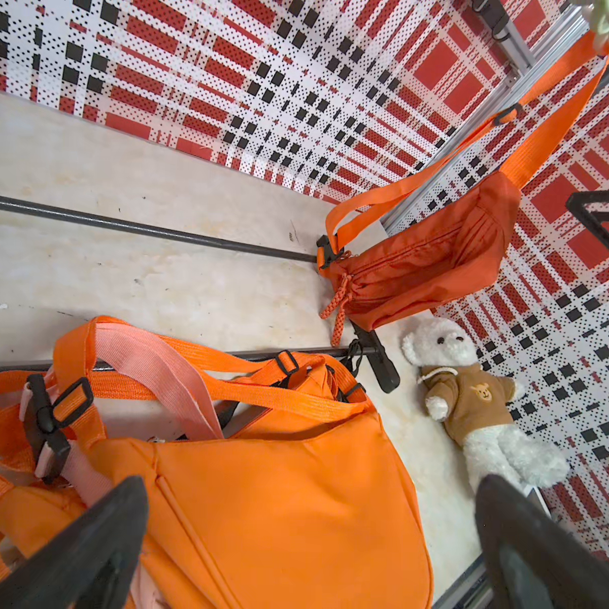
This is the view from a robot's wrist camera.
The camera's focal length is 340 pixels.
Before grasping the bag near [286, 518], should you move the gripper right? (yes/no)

no

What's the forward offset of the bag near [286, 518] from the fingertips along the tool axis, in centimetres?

9.7 cm

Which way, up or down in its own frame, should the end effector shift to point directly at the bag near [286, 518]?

down

